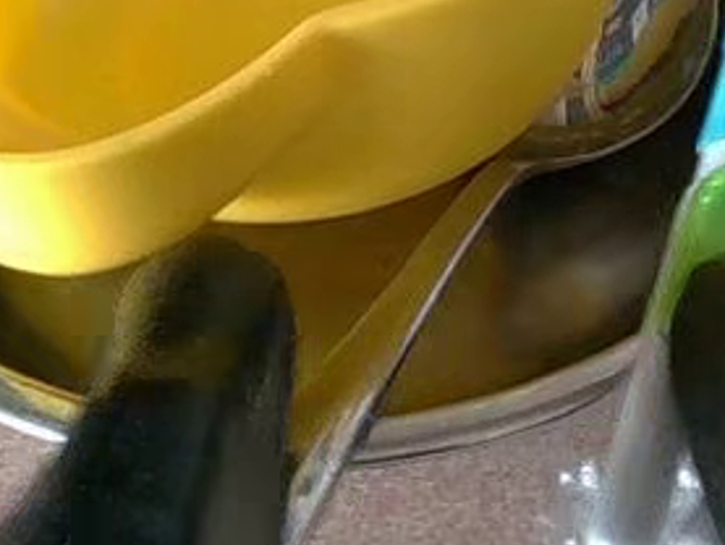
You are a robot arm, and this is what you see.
Do you think the spot at pixel [304, 153] or the spot at pixel [653, 176] is closer to the camera?
Answer: spot at pixel [304, 153]
How far apart are the spot at pixel [260, 161] and the spot at pixel [304, 153] in real space, point to point? Use centimetres.
Answer: 1.0
Does the camera see the spot at pixel [260, 161] at a greater distance than the spot at pixel [247, 360]? Answer yes or no.
Answer: Yes
Work out how far the spot at pixel [244, 22] is from the camera's viewpoint. Use centimetres.
Answer: 20.6
Quick one: the spot at pixel [501, 48] nearer the lens than the spot at pixel [213, 320]? Answer yes or no.
Answer: No
how far between the spot at pixel [653, 176] and the spot at pixel [247, 360]
Use centimetres.
Answer: 10.8
